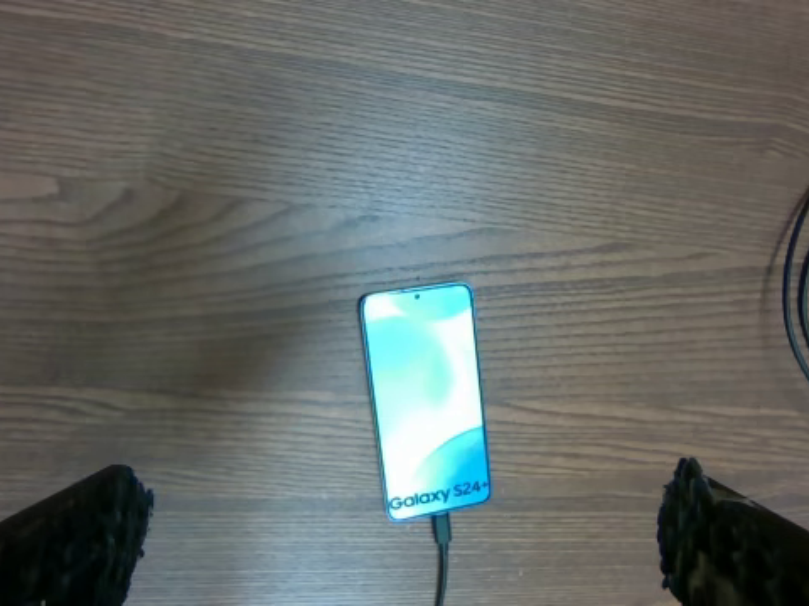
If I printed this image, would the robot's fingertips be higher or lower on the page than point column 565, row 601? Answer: higher
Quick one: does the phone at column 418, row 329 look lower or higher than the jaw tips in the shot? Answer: higher
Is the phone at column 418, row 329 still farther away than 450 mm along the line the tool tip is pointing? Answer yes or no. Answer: no
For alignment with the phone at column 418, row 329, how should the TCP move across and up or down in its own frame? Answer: right by 6 mm / down by 102 mm
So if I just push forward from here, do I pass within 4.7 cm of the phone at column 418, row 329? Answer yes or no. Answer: no
